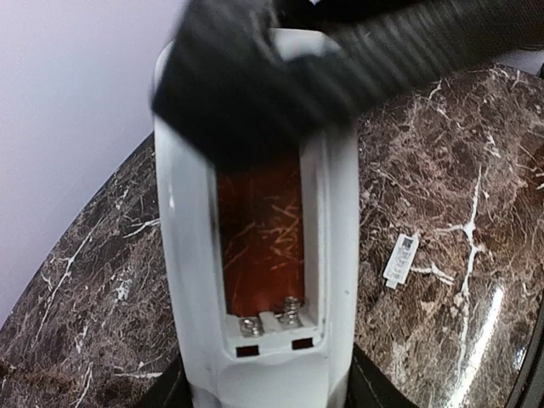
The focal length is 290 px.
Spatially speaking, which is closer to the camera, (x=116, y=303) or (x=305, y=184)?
(x=305, y=184)

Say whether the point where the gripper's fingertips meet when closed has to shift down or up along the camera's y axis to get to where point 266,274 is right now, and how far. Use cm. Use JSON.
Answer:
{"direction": "up", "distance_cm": 3.7}

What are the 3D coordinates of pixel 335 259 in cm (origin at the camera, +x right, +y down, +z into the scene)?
(1.6, 1.2, 6.5)

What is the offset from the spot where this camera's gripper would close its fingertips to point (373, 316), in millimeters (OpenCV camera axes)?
(104, 55, 167)

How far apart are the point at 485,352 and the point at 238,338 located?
10.81 inches

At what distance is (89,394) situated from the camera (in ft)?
0.931

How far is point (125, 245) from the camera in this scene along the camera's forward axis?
1.358 feet

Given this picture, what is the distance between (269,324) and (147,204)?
1.399ft

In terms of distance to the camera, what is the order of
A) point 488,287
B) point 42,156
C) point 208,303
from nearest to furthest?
point 208,303, point 488,287, point 42,156

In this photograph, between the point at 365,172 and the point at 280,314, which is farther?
the point at 365,172

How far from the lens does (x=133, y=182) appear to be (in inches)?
19.59

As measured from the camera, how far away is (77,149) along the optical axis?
49.1 centimetres

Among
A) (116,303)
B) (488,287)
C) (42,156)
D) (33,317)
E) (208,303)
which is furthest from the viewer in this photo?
(42,156)

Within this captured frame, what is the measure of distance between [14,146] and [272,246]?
568 mm

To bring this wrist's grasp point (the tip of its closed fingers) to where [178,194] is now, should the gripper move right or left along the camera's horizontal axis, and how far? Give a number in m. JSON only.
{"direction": "left", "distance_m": 0.021}

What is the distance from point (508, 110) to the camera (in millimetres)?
340

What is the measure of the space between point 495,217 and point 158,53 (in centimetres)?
66.9

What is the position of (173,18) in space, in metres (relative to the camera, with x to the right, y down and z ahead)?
(-0.204, -0.418, 0.539)

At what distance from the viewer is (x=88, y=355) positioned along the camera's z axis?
31.9 centimetres

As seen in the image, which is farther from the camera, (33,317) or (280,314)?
(33,317)

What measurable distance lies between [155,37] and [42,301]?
0.576 m

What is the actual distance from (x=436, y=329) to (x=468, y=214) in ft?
0.457

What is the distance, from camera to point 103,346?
1.059 feet

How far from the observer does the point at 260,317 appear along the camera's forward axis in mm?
72

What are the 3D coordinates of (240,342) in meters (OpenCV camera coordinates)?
(-0.006, 0.035, 0.069)

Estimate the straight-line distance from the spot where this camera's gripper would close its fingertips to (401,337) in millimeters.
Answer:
207

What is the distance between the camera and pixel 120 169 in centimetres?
54.0
